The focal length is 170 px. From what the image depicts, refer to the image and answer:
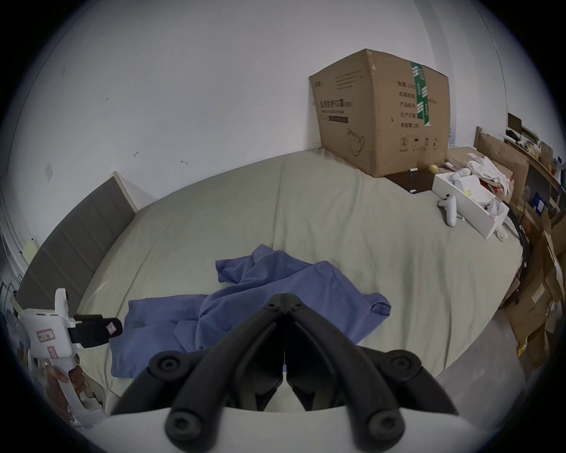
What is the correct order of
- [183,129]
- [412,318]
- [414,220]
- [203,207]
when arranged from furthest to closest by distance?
[183,129], [203,207], [414,220], [412,318]

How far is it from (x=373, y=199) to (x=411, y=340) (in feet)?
1.314

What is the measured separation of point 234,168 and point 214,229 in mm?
654

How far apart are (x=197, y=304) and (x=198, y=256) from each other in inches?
6.62

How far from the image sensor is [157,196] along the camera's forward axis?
100.7cm

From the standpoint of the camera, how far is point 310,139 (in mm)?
999

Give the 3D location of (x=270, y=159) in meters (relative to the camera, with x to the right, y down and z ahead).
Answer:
(-0.080, -0.421, 0.992)

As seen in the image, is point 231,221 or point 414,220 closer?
point 414,220

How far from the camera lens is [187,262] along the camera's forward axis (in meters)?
0.413

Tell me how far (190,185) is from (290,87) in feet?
2.949

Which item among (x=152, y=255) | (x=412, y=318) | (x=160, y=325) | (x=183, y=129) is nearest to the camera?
(x=412, y=318)

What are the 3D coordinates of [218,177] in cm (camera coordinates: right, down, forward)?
(-39.3, -30.1, 94.6)

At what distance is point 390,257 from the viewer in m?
0.298

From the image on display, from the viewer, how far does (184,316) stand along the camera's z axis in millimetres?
265

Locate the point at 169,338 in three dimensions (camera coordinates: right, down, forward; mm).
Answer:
(-210, 207, 219)

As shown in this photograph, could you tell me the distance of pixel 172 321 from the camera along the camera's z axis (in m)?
0.254

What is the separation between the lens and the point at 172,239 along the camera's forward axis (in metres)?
0.524

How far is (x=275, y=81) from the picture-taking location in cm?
73.9

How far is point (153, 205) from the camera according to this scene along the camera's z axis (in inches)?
36.39

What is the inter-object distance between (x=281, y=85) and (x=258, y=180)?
63.3cm

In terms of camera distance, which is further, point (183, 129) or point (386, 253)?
point (183, 129)

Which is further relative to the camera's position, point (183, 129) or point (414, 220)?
point (183, 129)

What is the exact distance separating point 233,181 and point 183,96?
649 mm
